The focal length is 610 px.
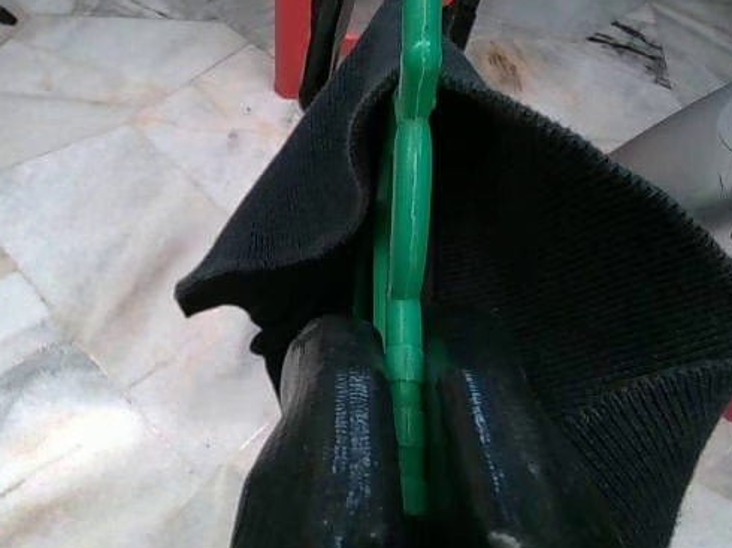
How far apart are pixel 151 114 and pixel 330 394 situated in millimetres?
1166

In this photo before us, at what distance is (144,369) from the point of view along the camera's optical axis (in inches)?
34.53

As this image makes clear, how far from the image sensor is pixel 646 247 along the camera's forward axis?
0.085 metres

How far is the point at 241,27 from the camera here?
1.251m

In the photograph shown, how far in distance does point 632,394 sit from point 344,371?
0.045m

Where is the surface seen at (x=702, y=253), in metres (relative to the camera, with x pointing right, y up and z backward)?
(0.047, 0.003, -0.085)

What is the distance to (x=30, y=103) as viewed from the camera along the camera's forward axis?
1.122m

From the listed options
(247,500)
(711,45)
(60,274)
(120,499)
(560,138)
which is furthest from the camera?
(711,45)

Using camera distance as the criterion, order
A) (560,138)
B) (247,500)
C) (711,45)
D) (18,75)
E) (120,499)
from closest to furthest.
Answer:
(247,500), (560,138), (120,499), (18,75), (711,45)

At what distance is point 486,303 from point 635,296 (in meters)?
0.025

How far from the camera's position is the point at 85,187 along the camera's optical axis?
1033 mm

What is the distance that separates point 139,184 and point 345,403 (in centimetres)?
106.4

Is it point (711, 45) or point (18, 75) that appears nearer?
point (18, 75)

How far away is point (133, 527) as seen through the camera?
0.767m

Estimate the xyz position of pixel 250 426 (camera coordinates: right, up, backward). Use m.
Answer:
(-0.165, -0.217, -0.840)

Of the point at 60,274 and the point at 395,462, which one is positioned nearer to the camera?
the point at 395,462

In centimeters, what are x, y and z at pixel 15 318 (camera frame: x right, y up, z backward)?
(-54.3, -7.0, -91.1)

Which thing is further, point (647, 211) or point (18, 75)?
point (18, 75)

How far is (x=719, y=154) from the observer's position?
260 mm

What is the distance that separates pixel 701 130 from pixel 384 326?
0.241 m

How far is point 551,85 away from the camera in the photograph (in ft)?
4.203

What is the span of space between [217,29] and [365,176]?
4.198 ft

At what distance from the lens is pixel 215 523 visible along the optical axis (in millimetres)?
774
